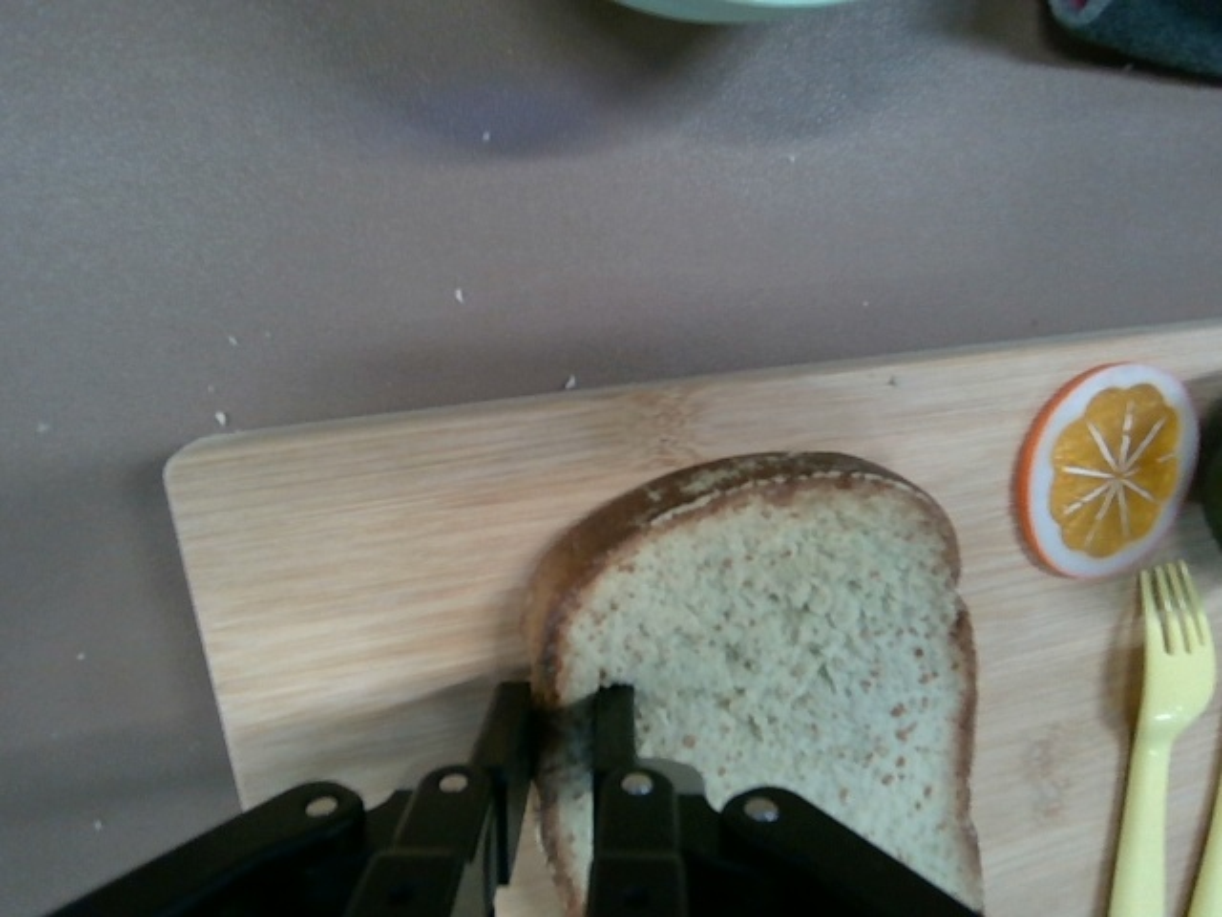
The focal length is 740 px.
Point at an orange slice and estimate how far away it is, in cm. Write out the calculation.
Pixel: (1110, 449)
Endpoints: (1066, 573), (1142, 365)
Span in the image = √((1142 − 1066)² + (573 − 365)²) = 221 px
Physical span ≈ 5.8 cm
Depth = focal length × physical span ÷ span in the image = 740 × 5.8 ÷ 221 = 19.4 cm
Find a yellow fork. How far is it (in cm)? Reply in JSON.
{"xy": [1177, 682], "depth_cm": 21.0}
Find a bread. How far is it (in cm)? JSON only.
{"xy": [770, 597], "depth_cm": 15.7}
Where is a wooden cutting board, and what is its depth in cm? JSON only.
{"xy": [358, 553], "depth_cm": 15.2}
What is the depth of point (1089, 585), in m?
0.205
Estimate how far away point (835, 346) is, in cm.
18.5
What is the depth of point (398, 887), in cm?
8.8
